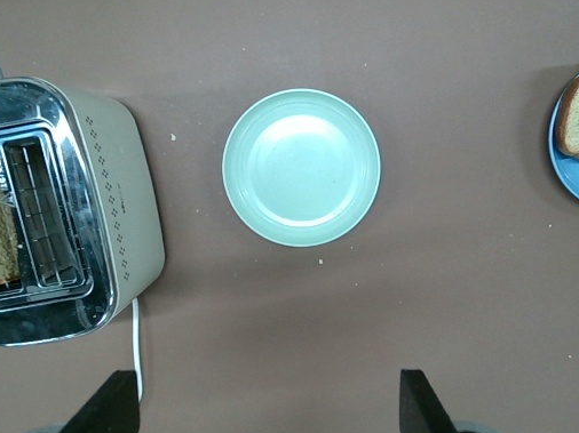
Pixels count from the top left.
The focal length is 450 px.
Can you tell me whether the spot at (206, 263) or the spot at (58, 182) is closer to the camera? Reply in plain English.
It looks like the spot at (58, 182) is nearer.

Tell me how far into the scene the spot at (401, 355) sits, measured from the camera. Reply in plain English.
Close to 24.4 inches.

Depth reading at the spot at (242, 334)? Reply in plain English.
Estimated at 24.4 inches.

